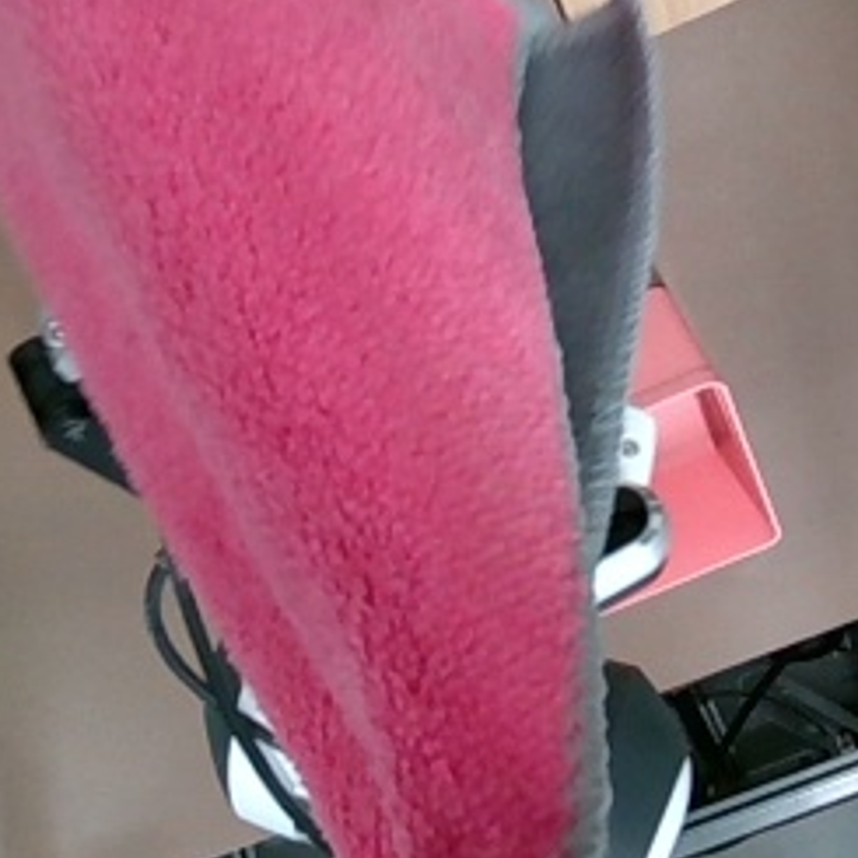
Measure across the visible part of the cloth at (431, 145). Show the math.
Actual size ≈ 8.5 cm
Endpoints: (68, 330), (643, 38)
Size in pixels = sqrt((643 - 68)^2 + (330 - 38)^2) = 645 px
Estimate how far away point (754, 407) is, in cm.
113.3
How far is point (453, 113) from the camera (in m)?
0.163
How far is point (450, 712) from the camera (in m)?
0.141
